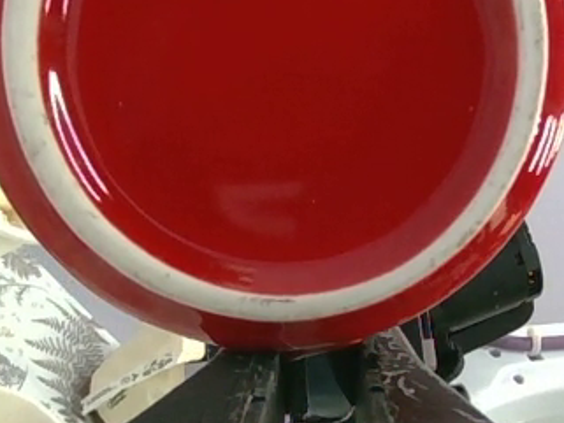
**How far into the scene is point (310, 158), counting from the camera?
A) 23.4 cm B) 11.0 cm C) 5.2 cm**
B

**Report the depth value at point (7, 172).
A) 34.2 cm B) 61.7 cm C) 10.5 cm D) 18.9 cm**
C

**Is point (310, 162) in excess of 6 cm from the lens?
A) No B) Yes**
B

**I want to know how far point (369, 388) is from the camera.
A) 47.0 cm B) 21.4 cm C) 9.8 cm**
C

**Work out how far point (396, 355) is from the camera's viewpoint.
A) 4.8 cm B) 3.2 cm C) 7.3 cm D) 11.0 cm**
D

